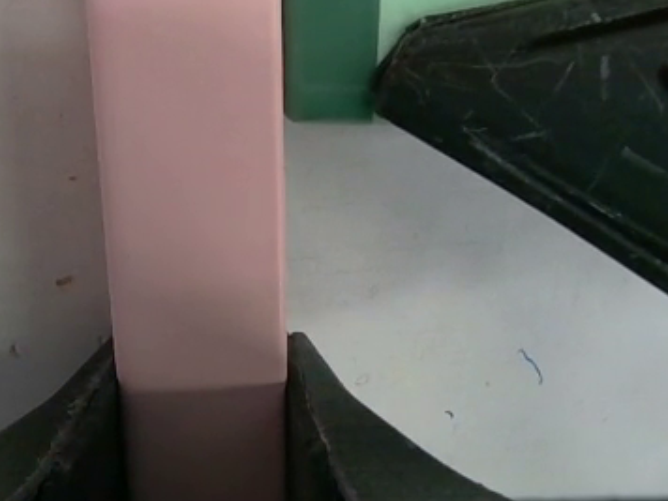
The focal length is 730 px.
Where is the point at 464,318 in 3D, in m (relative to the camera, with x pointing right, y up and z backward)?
(0.039, -0.020, -0.229)

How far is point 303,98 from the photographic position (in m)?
0.106

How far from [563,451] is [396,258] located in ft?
0.458

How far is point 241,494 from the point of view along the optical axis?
120 mm

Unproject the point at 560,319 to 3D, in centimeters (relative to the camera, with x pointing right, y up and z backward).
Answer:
(7.9, -2.4, -27.0)

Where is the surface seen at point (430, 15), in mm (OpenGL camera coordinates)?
(13, 33, -102)

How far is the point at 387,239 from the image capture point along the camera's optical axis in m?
0.197

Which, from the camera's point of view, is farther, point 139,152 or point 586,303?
point 586,303

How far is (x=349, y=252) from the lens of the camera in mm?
188

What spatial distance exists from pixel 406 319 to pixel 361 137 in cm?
5.7

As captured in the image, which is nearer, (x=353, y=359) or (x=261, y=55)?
(x=261, y=55)

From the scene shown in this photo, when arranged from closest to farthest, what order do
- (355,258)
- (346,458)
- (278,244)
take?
1. (346,458)
2. (278,244)
3. (355,258)

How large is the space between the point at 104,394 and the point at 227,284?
2.5 cm

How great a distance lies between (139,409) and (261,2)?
0.209 ft

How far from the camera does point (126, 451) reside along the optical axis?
0.100 meters

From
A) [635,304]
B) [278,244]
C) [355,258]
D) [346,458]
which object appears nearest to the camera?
[346,458]

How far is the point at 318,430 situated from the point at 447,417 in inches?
5.81

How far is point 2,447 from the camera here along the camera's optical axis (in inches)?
3.41

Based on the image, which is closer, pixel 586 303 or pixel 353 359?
pixel 353 359

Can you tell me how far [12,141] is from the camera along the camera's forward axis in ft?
0.403

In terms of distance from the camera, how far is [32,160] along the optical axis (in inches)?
4.97

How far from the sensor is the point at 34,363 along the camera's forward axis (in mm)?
135

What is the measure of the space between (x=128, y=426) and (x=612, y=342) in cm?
24.4
